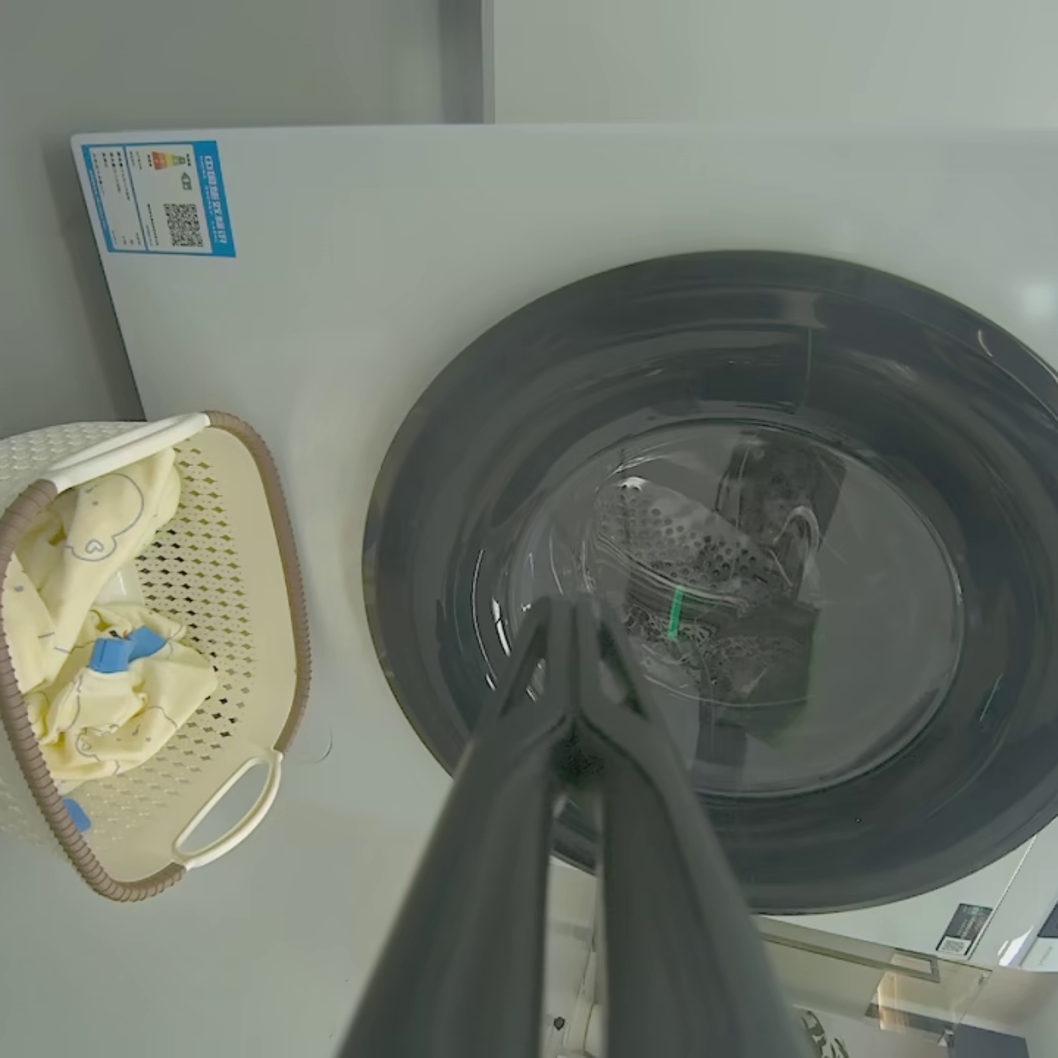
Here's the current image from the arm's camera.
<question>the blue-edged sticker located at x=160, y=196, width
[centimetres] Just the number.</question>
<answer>6.5</answer>
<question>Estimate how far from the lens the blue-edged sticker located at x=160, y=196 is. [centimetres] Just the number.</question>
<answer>44.3</answer>
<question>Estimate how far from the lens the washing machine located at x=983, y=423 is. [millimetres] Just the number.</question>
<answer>363</answer>
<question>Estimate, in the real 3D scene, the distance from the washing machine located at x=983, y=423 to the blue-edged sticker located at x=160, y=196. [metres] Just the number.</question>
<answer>0.492</answer>
